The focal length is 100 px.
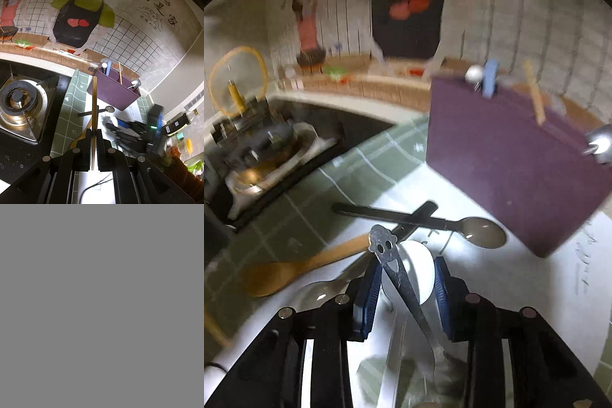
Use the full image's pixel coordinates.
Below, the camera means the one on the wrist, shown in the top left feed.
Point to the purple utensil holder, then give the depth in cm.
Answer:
(113, 91), 34.3 cm

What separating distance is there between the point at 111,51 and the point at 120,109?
0.830ft

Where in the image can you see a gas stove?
[17, 102]

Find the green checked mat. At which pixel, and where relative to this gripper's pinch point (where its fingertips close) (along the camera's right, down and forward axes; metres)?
(75, 97), offset (-0.076, -0.055, 0.189)

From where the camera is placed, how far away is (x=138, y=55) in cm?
39.1

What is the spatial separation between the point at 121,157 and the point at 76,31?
0.416 meters

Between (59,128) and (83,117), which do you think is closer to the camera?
(59,128)

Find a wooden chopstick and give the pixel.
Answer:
(94, 106)

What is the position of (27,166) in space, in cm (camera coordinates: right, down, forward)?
(-16.3, 14.4, 12.9)

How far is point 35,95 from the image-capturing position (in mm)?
213

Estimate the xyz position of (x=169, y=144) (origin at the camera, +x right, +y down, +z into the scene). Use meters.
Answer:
(0.415, 0.246, 0.431)

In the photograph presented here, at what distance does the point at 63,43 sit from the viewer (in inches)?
13.14

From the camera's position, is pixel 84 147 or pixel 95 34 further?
pixel 95 34

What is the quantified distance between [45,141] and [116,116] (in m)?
0.269

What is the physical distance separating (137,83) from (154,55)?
17.9 centimetres

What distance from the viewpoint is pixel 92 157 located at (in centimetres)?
13.1

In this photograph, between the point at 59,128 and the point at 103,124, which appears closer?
the point at 59,128

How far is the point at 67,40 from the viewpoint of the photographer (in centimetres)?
32.5

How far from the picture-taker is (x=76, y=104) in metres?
0.306

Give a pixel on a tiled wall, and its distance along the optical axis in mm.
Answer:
[124, 39], 335 mm

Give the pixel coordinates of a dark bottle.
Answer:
(177, 124)

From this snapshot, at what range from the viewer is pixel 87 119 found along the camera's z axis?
11.83 inches

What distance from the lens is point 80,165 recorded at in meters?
0.063
